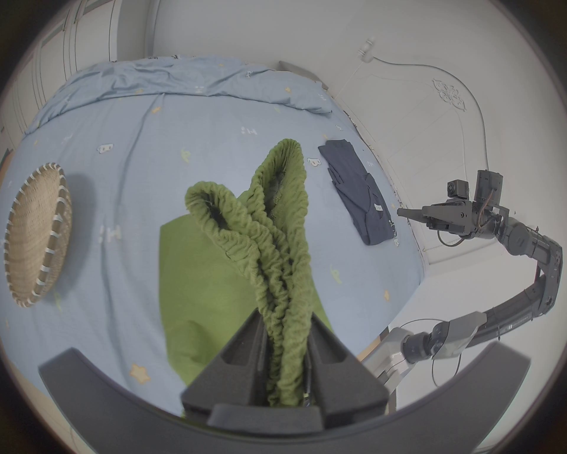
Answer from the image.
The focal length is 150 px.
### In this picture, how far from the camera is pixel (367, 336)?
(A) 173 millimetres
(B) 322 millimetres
(B)

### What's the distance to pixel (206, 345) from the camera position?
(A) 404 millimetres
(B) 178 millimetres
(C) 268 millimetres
(B)

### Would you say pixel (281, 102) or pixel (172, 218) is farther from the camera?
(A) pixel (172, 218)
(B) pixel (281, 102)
(B)

